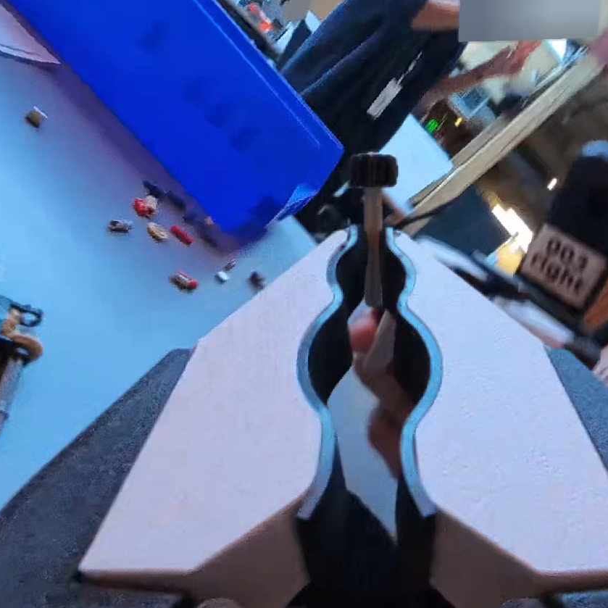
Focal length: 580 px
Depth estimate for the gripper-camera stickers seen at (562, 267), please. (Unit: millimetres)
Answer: That's 298 millimetres.
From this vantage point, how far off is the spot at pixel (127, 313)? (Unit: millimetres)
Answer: Somewhere near 278 millimetres.
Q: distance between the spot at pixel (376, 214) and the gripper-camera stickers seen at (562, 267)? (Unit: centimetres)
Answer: Estimated: 19.5 centimetres.
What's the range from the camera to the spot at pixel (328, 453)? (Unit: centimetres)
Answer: Looks like 7.8 centimetres.
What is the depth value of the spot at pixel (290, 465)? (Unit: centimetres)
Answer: I'd estimate 7.7 centimetres.
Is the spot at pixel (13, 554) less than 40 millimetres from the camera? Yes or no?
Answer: no
